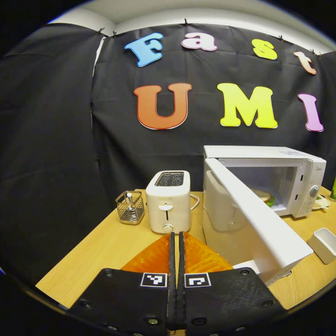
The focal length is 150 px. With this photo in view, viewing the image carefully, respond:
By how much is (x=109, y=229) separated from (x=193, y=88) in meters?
0.85

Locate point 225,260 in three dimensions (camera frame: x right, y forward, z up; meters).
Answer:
(0.039, 0.080, -0.075)

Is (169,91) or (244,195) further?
(169,91)

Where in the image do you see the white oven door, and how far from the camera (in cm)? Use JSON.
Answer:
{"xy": [257, 219], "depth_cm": 10.1}

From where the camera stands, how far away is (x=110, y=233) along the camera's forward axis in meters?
0.41

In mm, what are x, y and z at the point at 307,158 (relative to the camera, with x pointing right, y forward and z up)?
(431, 309, 35)

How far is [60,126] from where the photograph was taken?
22.18 inches

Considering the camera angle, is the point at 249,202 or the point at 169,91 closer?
the point at 249,202

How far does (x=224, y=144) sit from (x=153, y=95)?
0.50 metres

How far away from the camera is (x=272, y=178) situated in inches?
19.65

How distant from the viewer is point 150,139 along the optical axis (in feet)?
2.52

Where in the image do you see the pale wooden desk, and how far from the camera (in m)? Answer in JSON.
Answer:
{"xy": [107, 247], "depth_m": 0.345}

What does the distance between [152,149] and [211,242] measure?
0.61 m

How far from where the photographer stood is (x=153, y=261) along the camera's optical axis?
87mm

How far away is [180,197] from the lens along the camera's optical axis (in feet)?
1.21

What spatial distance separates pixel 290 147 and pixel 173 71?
0.88 m

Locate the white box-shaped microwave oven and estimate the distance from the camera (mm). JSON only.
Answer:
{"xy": [294, 180], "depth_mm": 349}

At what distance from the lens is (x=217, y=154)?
0.40m

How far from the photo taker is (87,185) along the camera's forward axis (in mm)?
733

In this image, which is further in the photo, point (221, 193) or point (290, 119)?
point (290, 119)
